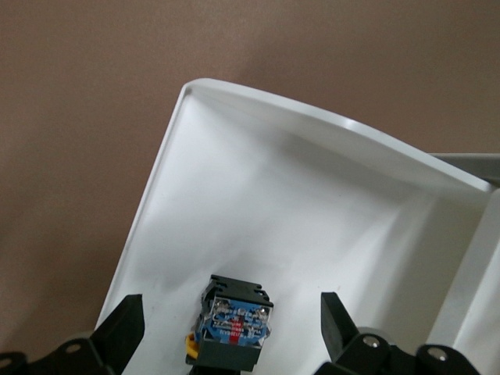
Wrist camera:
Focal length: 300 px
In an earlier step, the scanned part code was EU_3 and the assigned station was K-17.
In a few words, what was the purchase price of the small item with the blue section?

The photo cannot show that.

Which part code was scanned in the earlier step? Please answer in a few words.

The code was EU_3.

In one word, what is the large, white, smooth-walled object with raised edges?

Bin

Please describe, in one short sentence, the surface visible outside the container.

The surface is plain, matte and brown.

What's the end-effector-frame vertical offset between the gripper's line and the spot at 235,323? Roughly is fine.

down by 3 mm

